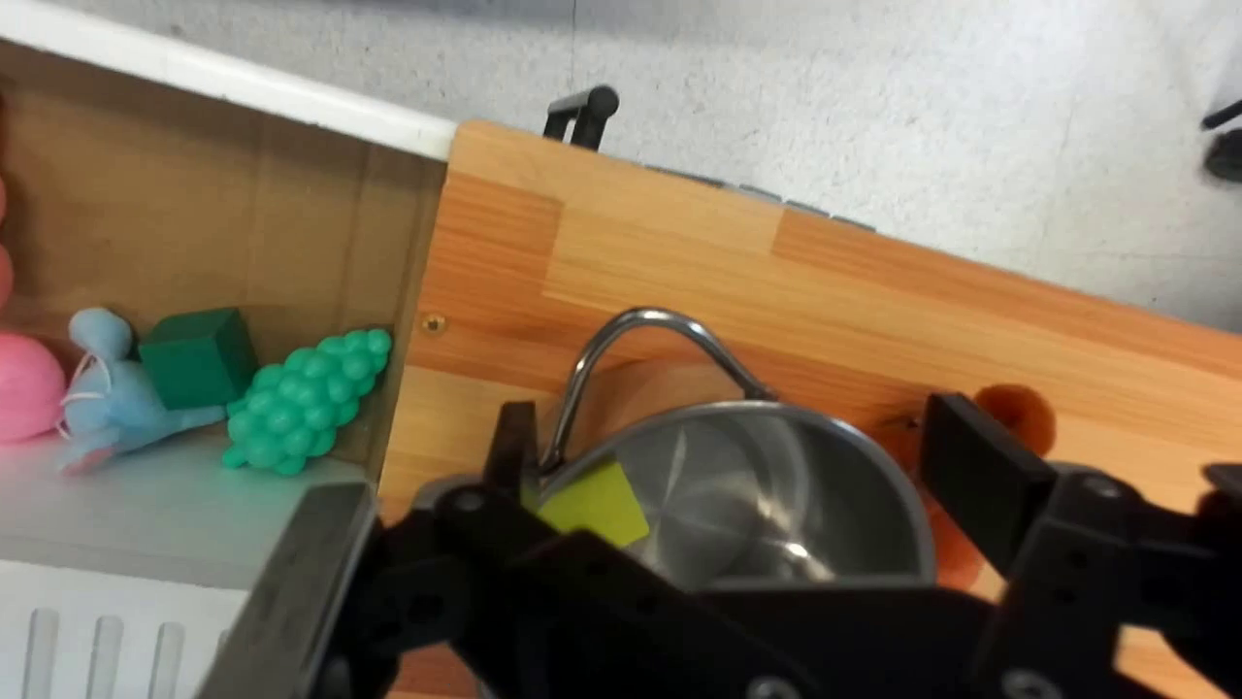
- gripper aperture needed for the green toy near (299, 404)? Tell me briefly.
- Somewhere near 3.8cm.
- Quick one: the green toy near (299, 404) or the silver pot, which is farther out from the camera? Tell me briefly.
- Probably the green toy.
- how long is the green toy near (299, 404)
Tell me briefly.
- Roughly 7.0cm at its longest.
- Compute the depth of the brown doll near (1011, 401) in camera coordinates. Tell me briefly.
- Somewhere near 21.6cm.
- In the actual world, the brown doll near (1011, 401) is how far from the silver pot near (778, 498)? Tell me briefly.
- Close to 7.6cm.
